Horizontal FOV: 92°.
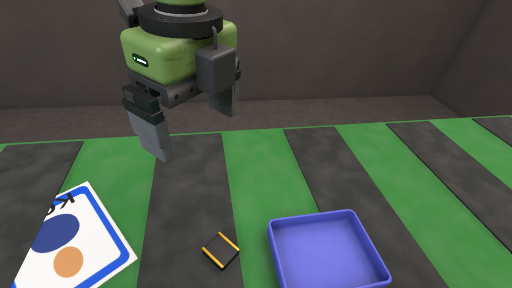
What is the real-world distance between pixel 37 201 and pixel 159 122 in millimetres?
321

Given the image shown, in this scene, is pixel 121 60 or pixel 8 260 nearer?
pixel 8 260

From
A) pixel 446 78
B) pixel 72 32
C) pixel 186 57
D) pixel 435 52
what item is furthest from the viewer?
pixel 446 78

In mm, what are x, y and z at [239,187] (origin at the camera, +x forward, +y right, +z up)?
(437, -29, -77)

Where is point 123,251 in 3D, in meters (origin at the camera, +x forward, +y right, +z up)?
(0.334, -0.179, -0.145)

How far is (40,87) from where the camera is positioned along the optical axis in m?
1.708

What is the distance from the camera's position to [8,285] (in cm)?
29.3

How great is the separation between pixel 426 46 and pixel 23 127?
10.147 ft

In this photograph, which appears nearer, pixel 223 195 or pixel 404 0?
pixel 223 195

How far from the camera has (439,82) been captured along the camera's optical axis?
2.360 m

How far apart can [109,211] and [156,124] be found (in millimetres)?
252

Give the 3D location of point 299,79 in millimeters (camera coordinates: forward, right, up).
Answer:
(2064, 363, 539)

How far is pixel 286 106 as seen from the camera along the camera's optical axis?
2.086 m

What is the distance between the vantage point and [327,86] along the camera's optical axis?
2.164 metres

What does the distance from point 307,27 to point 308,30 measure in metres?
0.024

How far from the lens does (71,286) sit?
0.298 metres

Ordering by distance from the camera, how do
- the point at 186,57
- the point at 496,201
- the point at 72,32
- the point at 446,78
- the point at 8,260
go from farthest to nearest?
the point at 446,78 → the point at 72,32 → the point at 496,201 → the point at 8,260 → the point at 186,57

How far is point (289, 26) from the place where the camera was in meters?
1.765

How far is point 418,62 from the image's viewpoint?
2.184 metres

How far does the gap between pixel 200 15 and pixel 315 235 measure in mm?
328

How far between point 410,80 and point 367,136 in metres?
2.157

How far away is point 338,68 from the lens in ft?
6.782

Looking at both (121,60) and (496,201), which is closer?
(496,201)
